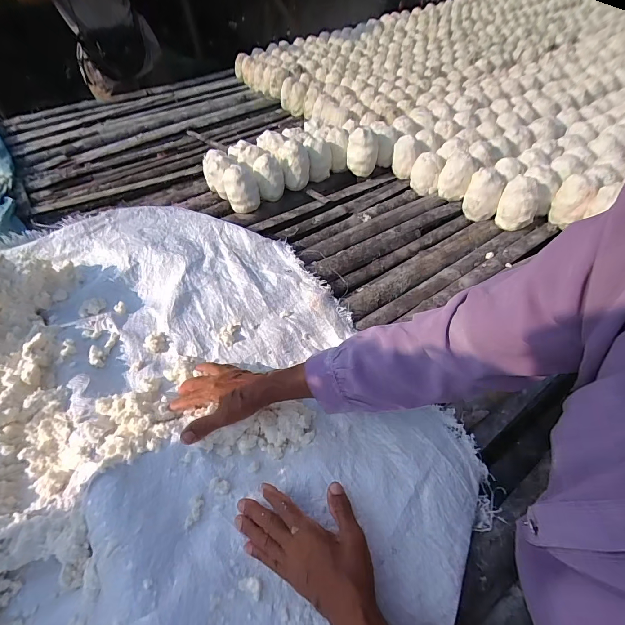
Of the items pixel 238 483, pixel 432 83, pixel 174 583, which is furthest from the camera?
pixel 432 83

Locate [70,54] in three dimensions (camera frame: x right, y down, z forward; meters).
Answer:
(-1.013, -1.079, 1.458)

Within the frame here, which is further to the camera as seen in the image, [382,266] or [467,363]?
[382,266]

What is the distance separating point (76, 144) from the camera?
113.3 cm

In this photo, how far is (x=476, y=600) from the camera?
369 millimetres

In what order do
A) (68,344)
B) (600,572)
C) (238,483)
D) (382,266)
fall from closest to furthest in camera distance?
(600,572) → (238,483) → (68,344) → (382,266)

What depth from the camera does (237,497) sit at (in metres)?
0.46

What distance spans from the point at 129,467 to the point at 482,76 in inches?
56.37

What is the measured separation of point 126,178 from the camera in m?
1.03

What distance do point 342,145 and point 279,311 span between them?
1.737 feet

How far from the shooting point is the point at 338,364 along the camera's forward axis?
427 millimetres

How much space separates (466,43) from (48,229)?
5.132ft

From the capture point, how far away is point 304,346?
0.63 meters

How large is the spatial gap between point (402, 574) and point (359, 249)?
0.56 meters

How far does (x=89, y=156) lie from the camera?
1.11 m

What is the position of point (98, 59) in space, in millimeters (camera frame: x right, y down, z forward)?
(-792, -939, 1291)

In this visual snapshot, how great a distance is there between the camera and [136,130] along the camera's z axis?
3.864ft

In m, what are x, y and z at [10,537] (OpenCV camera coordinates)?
(-0.358, 0.266, 0.413)

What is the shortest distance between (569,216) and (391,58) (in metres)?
0.95

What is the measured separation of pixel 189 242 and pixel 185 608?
0.62 m

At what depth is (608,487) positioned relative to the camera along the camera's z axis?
0.19 meters

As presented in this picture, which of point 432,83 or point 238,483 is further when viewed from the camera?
point 432,83

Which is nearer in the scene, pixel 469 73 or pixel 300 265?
pixel 300 265
